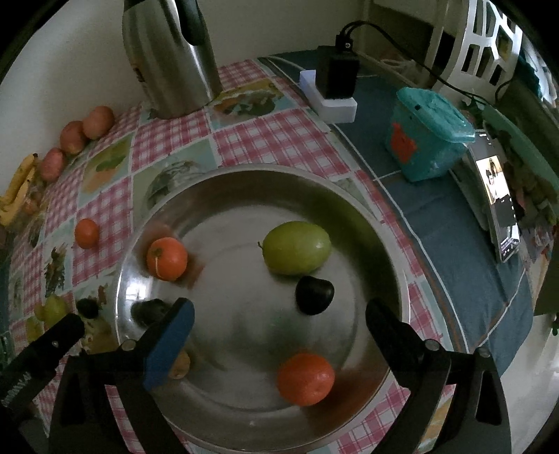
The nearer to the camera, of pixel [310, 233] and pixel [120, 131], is pixel [310, 233].
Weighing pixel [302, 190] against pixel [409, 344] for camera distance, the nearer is pixel [409, 344].
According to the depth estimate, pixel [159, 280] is 0.17 m from the camera.
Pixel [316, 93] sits 0.23 m from the camera.
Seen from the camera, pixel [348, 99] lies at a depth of 0.22 m.
